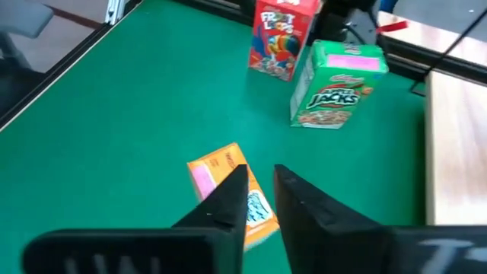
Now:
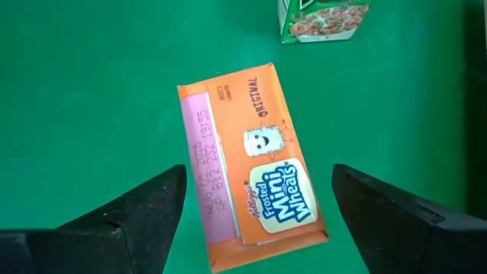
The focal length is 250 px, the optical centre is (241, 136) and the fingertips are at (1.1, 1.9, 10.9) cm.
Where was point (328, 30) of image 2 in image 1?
[323, 122]
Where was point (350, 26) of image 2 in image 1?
[339, 121]
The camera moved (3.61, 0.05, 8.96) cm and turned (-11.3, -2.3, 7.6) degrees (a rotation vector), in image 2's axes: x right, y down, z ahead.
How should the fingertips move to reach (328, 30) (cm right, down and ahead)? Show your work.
In image 1: (323, 122)
Lens distortion: small
Without the rotation = (323, 122) rotated by (11.3, 2.3, -7.6) degrees = (331, 59)
Disparity in y = 59 - 30 = 29 px
Pixels from centre = 59 - 136 = -77 px
Depth = (focal length * move down - pixels from centre * move ahead) / disparity = (250 * 0.05 - (-77) * 8.96) / 29 = (12.5 - (-689.92)) / 29 = 702.42 / 29 = 24.2 cm
Right of the camera = (x - centre x) * depth / focal length = (328 - 241) * 24.2 / 250 = 8.4 cm
Down from the camera = (y - centre y) * depth / focal length = (30 - 136) * 24.2 / 250 = -10.3 cm
From the fingertips = (right, down, depth) - fingertips = (8.4, -10.3, 24.2) - (1.1, 1.9, 10.9) = (7.3, -12.2, 13.3) cm
Between the fingers? no
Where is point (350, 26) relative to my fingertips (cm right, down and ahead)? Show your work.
In image 1: (339, 121)
Lens distortion: small, but the point shifts too little to triangulate reliably
Depth by eye ≈ 23.5 cm
Right of the camera ≈ 10.4 cm
Down from the camera ≈ -10.4 cm
From the fingertips = (right, down, depth) - fingertips = (10.4, -10.4, 23.5) - (1.1, 1.9, 10.9) = (9.3, -12.3, 12.6) cm
Between the fingers? no
